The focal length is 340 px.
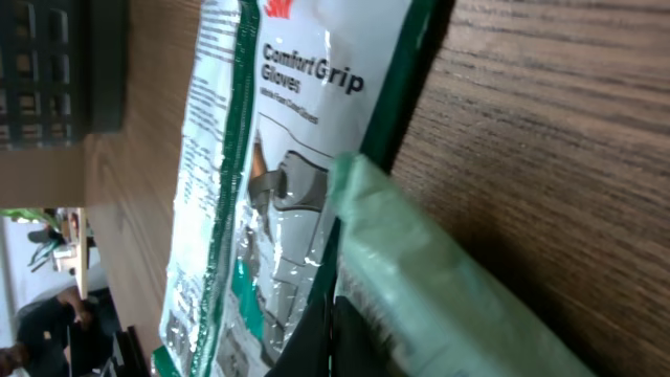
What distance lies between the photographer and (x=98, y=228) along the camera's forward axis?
0.56 meters

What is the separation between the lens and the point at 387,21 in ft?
0.28

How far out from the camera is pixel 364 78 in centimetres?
9.1

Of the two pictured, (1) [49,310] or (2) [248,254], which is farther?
(1) [49,310]

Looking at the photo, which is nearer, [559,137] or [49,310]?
[559,137]

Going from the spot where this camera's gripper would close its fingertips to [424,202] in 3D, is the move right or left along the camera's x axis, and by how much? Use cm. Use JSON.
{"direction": "right", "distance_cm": 2.5}

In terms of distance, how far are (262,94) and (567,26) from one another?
9.2cm

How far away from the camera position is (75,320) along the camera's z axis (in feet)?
6.79

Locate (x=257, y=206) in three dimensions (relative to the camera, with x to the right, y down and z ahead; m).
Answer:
(-0.029, 0.007, 0.132)

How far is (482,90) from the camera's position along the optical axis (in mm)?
78

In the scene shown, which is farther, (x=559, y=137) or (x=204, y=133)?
(x=204, y=133)

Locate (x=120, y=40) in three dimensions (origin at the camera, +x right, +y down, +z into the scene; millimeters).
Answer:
(-209, -146, 333)

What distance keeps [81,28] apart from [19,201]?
0.49 meters

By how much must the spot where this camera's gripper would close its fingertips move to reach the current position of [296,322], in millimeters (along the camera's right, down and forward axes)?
(-12, 11, 22)

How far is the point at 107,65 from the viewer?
0.34 m

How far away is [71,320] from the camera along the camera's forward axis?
2.14 m

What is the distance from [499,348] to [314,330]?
3.7 centimetres

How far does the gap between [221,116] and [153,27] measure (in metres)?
0.17

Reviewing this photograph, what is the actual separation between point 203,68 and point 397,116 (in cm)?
11.3

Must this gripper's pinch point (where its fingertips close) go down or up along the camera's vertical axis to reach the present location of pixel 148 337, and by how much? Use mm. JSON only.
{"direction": "down", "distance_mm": 118}

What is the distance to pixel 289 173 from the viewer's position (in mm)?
112

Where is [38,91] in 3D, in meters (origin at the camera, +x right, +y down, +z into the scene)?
(-0.266, -0.087, 0.305)

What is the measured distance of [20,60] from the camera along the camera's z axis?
28.9 centimetres

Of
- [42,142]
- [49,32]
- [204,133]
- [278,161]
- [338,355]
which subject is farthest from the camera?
[42,142]

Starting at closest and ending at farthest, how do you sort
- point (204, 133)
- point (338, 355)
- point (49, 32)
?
point (338, 355) → point (204, 133) → point (49, 32)

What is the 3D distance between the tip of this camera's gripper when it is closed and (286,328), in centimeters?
3.4

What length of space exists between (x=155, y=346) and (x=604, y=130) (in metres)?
0.38
